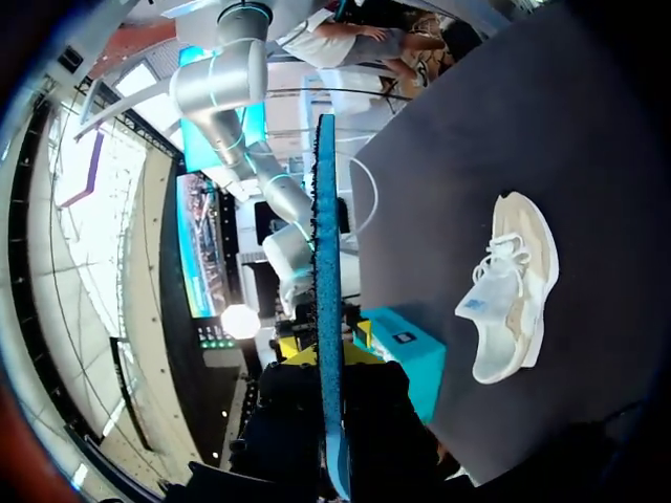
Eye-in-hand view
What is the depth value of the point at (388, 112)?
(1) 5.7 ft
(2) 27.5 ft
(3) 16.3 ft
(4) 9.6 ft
1
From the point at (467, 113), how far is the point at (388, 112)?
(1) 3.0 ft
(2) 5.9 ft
2
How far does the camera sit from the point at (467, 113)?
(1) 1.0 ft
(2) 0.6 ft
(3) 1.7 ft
1
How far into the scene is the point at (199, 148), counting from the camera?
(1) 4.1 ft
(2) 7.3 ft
1
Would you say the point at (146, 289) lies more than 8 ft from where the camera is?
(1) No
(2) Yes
2
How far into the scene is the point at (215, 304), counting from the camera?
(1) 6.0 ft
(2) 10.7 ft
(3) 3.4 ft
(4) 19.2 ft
4
